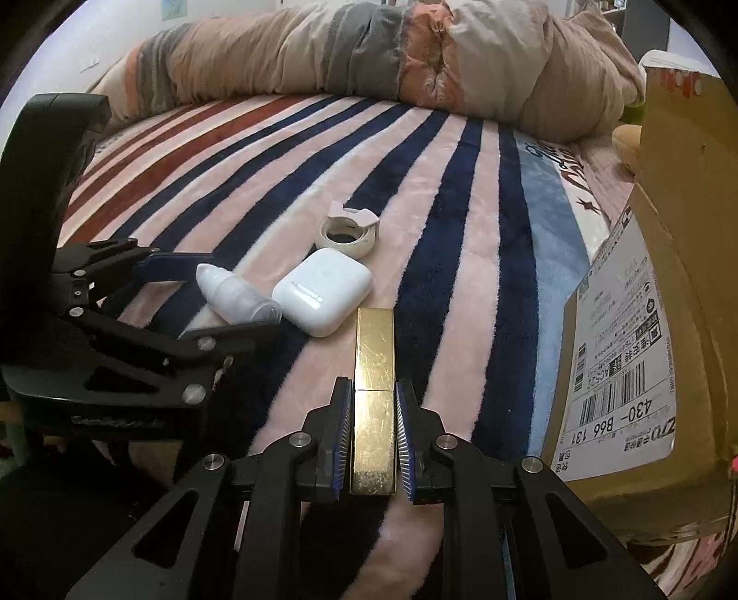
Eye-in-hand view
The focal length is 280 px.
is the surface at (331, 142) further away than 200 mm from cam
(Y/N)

Y

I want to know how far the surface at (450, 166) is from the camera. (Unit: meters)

0.277 m

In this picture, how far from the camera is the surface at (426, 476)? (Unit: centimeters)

6.7 cm

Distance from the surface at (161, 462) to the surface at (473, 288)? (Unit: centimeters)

20.9 cm

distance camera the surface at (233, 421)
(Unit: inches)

4.7 in

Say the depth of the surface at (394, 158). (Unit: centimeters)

27.6 cm

